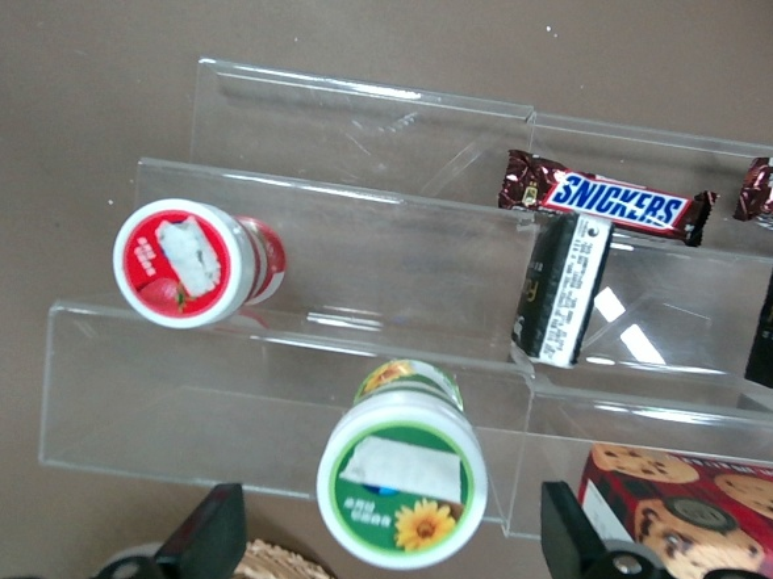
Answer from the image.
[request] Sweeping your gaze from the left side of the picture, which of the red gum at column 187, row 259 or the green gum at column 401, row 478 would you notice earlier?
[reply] the red gum
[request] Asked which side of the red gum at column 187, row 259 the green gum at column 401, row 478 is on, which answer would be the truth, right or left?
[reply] right
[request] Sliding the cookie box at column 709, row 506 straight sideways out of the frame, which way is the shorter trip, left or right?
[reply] right
